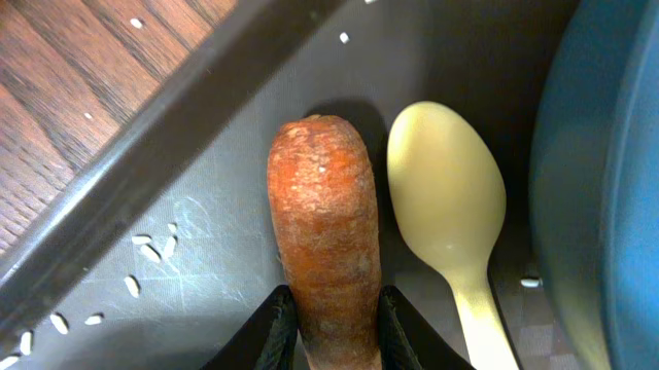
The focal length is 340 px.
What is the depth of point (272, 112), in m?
0.10
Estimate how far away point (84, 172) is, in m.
0.10
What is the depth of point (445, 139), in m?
0.10
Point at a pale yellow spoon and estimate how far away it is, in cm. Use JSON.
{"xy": [447, 188], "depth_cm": 9.5}
